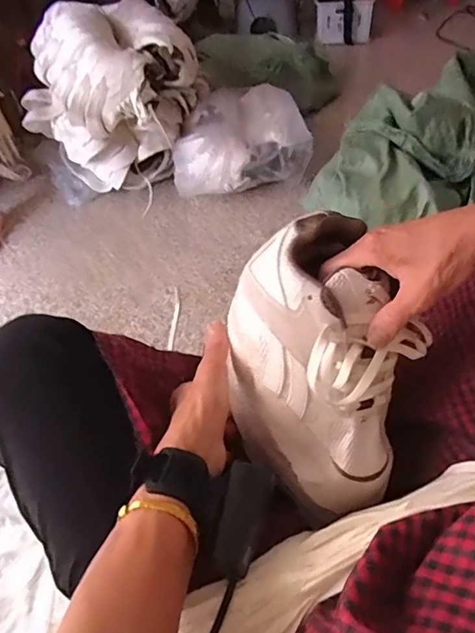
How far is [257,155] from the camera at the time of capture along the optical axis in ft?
3.906

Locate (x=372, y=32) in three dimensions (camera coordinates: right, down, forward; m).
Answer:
(0.546, -1.145, 1.924)

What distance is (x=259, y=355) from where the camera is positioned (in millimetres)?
401

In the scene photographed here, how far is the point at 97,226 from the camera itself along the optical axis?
48.73 inches

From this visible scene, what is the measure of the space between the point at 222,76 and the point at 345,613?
168.2 cm

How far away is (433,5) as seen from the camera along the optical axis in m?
2.041

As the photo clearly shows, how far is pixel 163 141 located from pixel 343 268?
3.132 feet

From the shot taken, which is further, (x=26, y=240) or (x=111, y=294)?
(x=26, y=240)

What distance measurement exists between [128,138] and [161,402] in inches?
38.71

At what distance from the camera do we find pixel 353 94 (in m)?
1.910

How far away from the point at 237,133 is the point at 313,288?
3.124 feet

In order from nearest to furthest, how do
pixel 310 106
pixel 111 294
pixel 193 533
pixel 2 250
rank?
pixel 193 533 → pixel 111 294 → pixel 2 250 → pixel 310 106

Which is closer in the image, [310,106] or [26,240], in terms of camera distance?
[26,240]

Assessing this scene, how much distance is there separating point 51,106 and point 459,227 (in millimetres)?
1142

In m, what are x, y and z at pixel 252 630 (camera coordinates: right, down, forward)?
(0.009, 0.194, 0.303)

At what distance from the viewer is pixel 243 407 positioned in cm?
44.6

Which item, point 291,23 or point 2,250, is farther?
point 291,23

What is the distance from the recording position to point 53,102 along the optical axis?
1.182 metres

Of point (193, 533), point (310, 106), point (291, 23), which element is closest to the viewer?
point (193, 533)

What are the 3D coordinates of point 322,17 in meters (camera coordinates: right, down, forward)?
(0.330, -1.152, 1.852)

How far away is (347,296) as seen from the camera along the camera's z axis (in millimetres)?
372

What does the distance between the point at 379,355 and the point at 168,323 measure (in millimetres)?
687

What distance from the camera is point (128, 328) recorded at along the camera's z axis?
101.8 centimetres
